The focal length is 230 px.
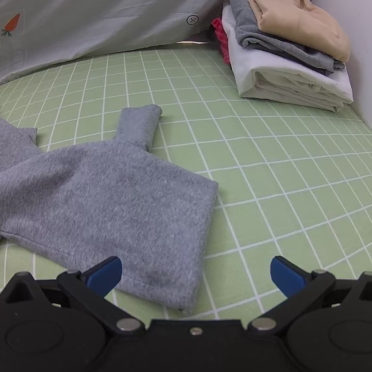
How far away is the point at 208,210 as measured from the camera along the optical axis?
197 mm

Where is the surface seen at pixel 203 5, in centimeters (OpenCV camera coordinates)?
(3.3, -40.5, 39.7)

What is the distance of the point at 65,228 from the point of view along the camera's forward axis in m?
0.182

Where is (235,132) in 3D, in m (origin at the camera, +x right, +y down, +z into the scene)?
(0.064, -0.071, 0.294)

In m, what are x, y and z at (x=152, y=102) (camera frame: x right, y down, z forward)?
(-0.052, -0.126, 0.328)

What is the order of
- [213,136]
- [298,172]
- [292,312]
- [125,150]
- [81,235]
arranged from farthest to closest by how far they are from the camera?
[213,136]
[298,172]
[125,150]
[81,235]
[292,312]

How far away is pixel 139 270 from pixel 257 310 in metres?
0.099

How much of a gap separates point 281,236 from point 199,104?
0.733ft

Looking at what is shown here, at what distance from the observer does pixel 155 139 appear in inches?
10.83

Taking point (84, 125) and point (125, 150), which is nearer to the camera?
point (125, 150)

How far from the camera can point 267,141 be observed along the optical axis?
288mm

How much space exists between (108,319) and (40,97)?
434 millimetres

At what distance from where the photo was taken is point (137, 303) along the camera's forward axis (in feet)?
0.525

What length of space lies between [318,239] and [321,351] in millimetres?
196

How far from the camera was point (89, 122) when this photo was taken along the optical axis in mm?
294

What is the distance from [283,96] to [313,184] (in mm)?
184

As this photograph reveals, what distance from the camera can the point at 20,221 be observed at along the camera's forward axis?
0.173 metres

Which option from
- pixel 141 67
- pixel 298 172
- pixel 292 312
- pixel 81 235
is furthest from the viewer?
pixel 141 67

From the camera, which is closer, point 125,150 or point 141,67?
point 125,150

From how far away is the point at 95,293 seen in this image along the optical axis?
0.069m

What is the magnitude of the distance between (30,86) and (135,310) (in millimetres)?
484

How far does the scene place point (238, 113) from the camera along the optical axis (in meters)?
0.323

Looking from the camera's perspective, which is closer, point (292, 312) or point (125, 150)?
point (292, 312)
